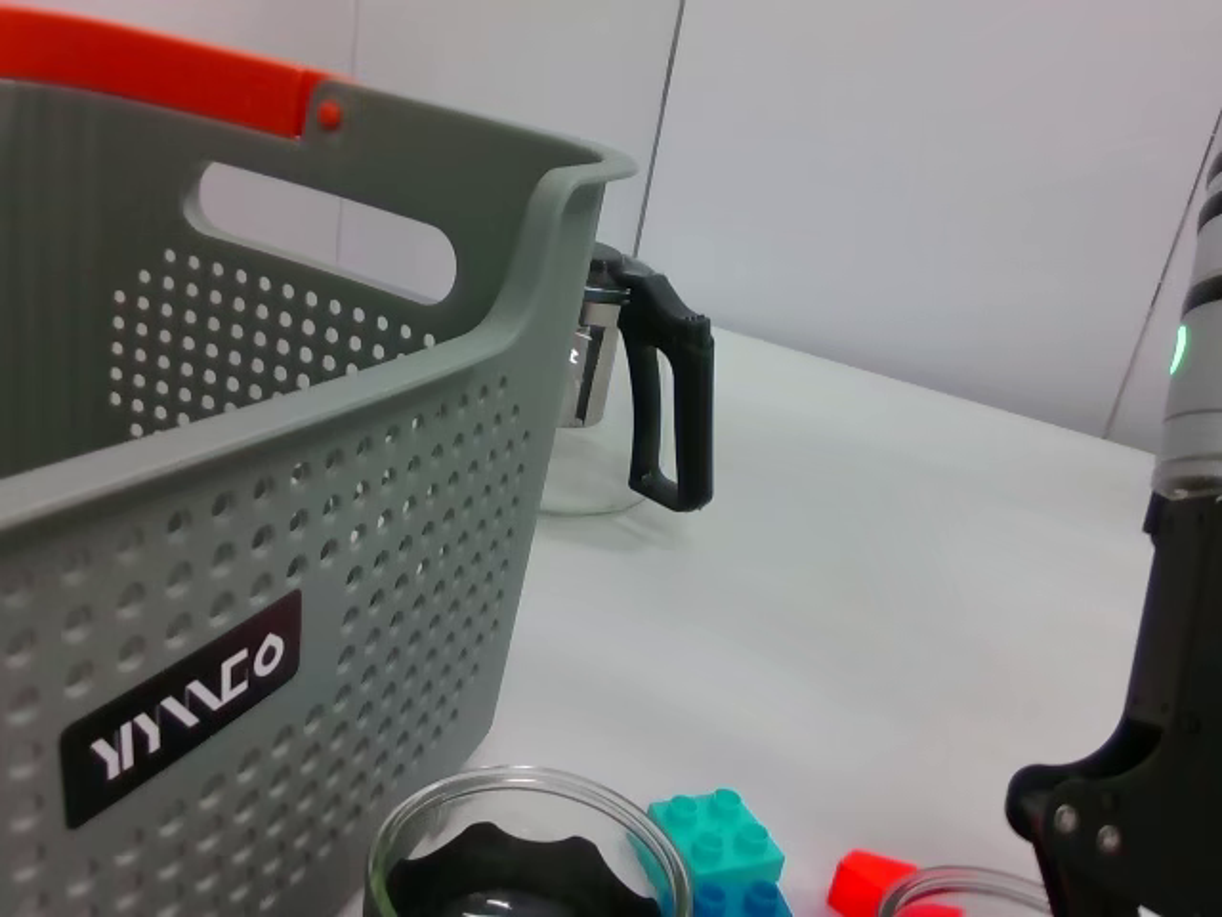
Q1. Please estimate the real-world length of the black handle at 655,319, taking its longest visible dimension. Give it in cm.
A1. I'd say 11 cm.

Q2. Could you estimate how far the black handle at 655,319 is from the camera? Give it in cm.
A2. It's about 53 cm away.

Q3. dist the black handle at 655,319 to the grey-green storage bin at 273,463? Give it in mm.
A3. Around 333 mm.

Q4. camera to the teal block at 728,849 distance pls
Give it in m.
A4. About 0.35 m.

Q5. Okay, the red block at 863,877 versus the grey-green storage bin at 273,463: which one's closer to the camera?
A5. The closer one is the grey-green storage bin.

